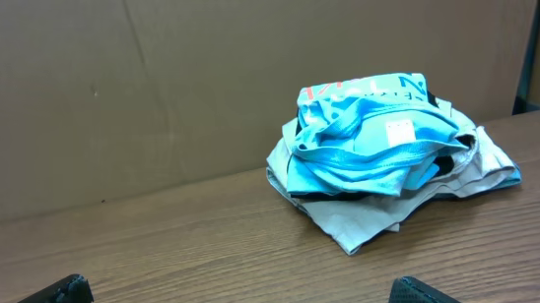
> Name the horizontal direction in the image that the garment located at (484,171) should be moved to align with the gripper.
left
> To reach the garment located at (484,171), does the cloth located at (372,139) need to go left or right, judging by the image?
right
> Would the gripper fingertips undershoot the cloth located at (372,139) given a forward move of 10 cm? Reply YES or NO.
YES
